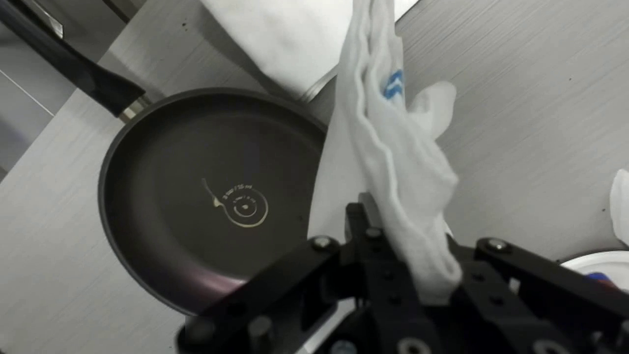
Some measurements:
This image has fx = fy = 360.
[request] I want to know how far the handle at column 73, row 64 is from the camera. Answer in cm.
[reply] 33.1 cm
[request] Give the depth of the pan at column 206, row 166 relative to the camera. Answer in cm.
[reply] 44.2 cm
[request] Of point column 515, row 255 and point column 227, row 105, which lies nearer to the camera?
[reply] point column 515, row 255
[request] what depth is point column 468, row 46 at
Answer in cm.
[reply] 37.7 cm
[request] I'd like to know how much farther point column 91, row 318 is than point column 398, row 225 from where the camera is. Answer in cm.
[reply] 43.6 cm
